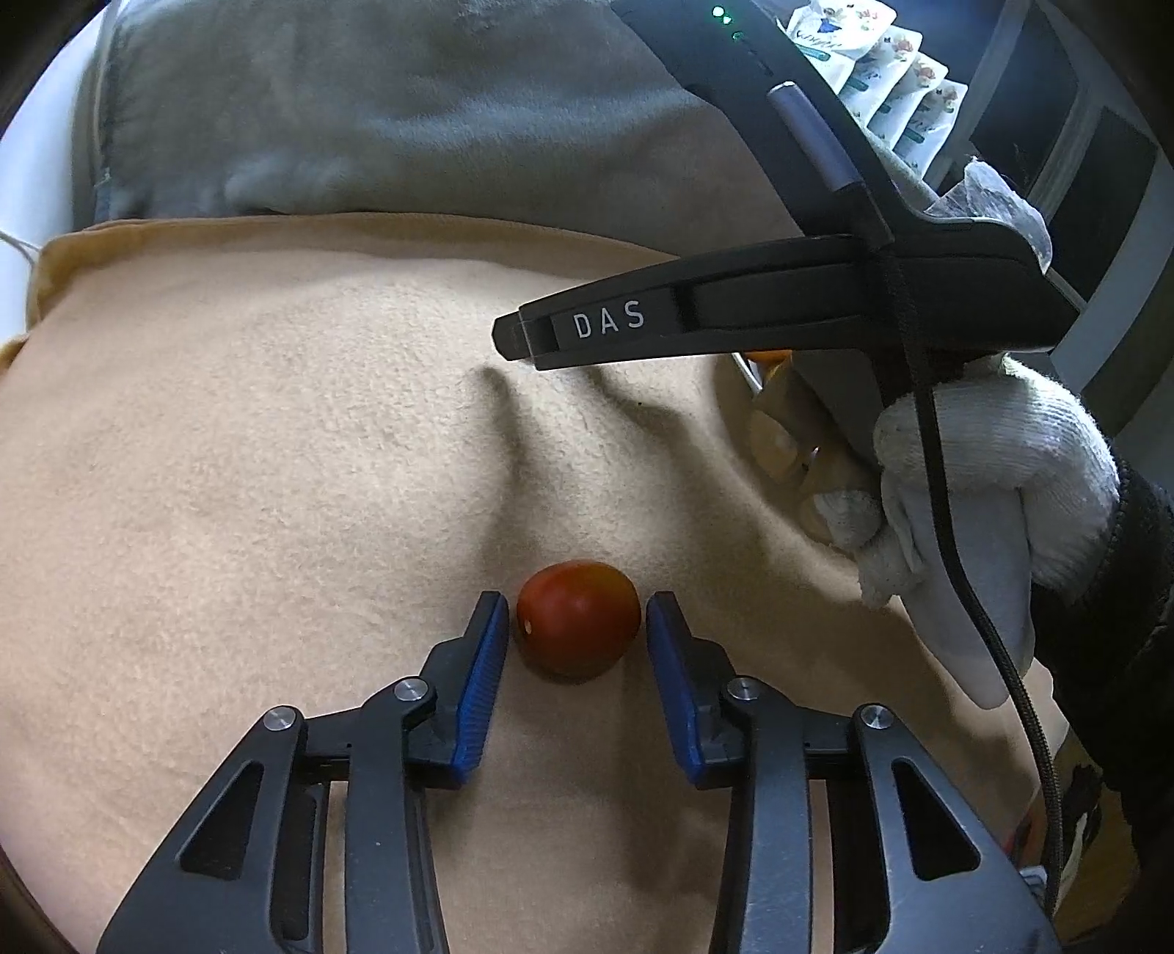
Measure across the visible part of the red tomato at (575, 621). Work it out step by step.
True span ≈ 3.3 cm
Endpoints: (516, 621), (642, 621)
Span in the image = 642 − 516 = 126 px
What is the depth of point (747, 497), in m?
0.19
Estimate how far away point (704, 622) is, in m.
0.14
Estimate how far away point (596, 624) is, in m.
0.11
